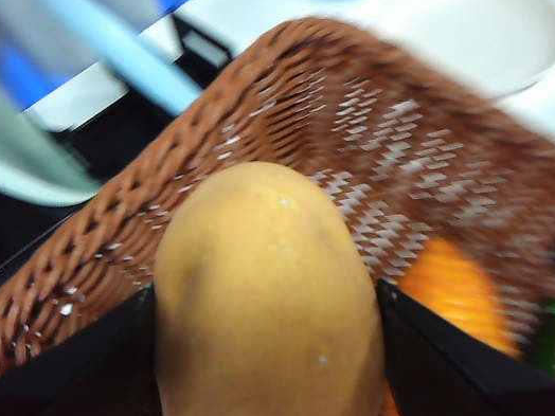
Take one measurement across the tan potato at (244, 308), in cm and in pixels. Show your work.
Real size: about 5.3 cm
Opposite edges: (156, 311), (377, 306)
Size in the image = sqrt((377 - 156)^2 + (311 - 306)^2) = 221 px
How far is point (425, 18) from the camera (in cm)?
55.9
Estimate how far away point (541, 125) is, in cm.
44.9
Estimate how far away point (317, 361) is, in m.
0.101
